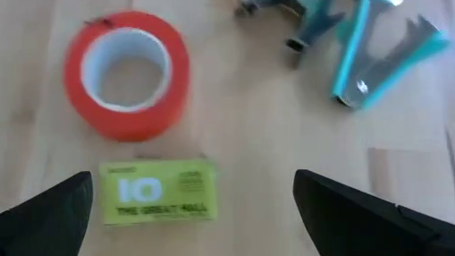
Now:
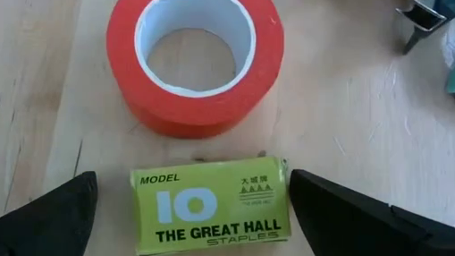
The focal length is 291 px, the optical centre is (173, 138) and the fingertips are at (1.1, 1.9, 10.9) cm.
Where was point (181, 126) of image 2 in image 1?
[120, 133]
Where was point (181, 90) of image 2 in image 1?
[116, 107]
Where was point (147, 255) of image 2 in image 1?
[109, 224]
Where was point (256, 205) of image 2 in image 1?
[190, 192]
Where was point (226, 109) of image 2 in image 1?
[152, 120]
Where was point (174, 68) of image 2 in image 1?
[115, 88]
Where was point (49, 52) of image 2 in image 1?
[26, 78]
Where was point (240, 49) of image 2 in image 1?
[164, 72]
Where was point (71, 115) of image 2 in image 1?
[44, 127]
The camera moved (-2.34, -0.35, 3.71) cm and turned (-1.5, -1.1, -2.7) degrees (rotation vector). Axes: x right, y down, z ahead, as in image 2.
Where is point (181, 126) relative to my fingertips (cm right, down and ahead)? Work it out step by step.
Match in image 1: (120, 133)
Lens distortion: small
Corrected for the turn = (120, 133) rotated by (1.5, 1.1, 2.7) degrees = (126, 123)
Parallax in x = 126 - 181 = -55 px
Pixels from centre = 126 - 173 = -47 px
Depth = (focal length × move right - pixels from centre × move ahead) / parallax = (291 × (-2.34) - (-47) × 3.71) / (-55) = (-680.94 - (-174.37)) / (-55) = -506.57 / (-55) = 9.2 cm
Right of the camera = (x - centre x) × depth / focal length = (181 - 173) × 9.2 / 291 = 0.3 cm
Down from the camera = (y - centre y) × depth / focal length = (126 - 138) × 9.2 / 291 = -0.4 cm
From the fingertips = (right, down, depth) - fingertips = (0.3, -0.4, 9.2) - (1.1, 1.9, 10.9) = (-0.8, -2.3, -1.7) cm
Between the fingers? no
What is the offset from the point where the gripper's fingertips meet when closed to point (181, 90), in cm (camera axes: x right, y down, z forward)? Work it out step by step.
Match in image 1: (116, 107)
Lens distortion: small
Corrected for the turn = (116, 107) rotated by (1.5, 1.1, 2.7) degrees = (123, 97)
Parallax in x = 123 - 181 = -58 px
Pixels from centre = 123 - 173 = -50 px
Depth = (focal length × move right - pixels from centre × move ahead) / parallax = (291 × (-2.34) - (-50) × 3.71) / (-58) = (-680.94 - (-185.5)) / (-58) = -495.44 / (-58) = 8.5 cm
Right of the camera = (x - centre x) × depth / focal length = (181 - 173) × 8.5 / 291 = 0.2 cm
Down from the camera = (y - centre y) × depth / focal length = (90 - 138) × 8.5 / 291 = -1.4 cm
From the fingertips = (right, down, depth) - fingertips = (0.2, -1.4, 8.5) - (1.1, 1.9, 10.9) = (-0.9, -3.3, -2.4) cm
Between the fingers? no
